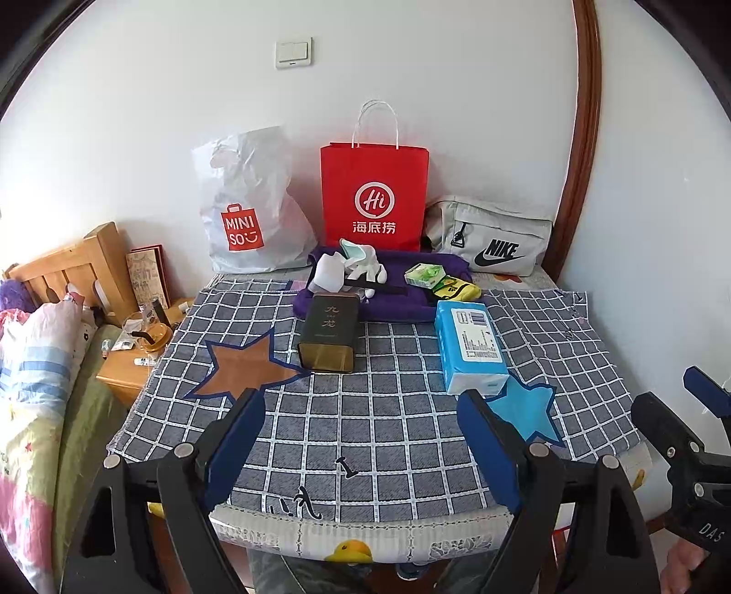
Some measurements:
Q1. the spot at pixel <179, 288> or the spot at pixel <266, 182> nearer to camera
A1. the spot at pixel <266, 182>

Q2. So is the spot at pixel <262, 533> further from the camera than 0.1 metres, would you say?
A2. yes

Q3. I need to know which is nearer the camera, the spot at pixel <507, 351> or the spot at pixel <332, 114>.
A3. the spot at pixel <507, 351>

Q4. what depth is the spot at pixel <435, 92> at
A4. 0.496 metres

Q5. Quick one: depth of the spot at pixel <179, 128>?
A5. 0.501 metres

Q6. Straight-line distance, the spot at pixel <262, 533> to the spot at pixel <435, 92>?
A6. 0.875 metres

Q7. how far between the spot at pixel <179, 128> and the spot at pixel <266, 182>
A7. 0.392 metres

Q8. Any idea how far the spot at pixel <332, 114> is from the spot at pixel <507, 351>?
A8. 0.638 metres

